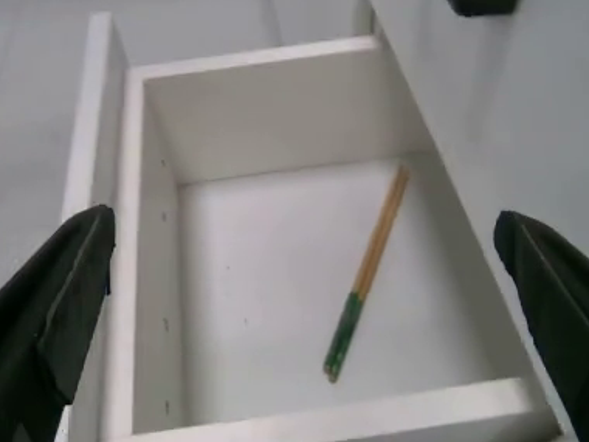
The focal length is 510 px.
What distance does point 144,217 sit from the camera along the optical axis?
35.5 cm

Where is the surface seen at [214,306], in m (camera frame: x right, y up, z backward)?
(-0.072, -0.076, -0.447)

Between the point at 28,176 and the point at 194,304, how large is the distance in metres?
0.784

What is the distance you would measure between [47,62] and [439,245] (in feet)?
3.860

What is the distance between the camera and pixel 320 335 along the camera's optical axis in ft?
1.403

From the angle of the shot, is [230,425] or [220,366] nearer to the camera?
[230,425]

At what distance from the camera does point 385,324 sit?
0.431 metres

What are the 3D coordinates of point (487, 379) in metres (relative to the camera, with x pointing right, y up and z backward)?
(0.152, -0.125, -0.401)

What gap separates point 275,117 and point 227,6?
3.361 feet

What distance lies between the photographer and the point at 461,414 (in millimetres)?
253

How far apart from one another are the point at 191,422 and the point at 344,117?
1.005 ft

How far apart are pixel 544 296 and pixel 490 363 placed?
0.337m

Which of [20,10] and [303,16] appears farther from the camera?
[20,10]

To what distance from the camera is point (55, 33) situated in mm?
1336

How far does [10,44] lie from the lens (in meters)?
1.320

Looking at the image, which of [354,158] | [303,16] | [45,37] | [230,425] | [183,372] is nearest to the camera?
[230,425]

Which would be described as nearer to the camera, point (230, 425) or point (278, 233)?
point (230, 425)

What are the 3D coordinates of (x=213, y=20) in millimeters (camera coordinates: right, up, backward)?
(-215, 527, -1328)

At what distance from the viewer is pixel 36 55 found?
128.6cm

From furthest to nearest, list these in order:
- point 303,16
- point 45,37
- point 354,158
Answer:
point 45,37 > point 303,16 > point 354,158

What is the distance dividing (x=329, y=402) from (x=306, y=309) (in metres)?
0.083

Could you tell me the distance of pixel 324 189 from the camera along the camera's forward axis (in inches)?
20.59

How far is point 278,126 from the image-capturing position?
1.590 ft
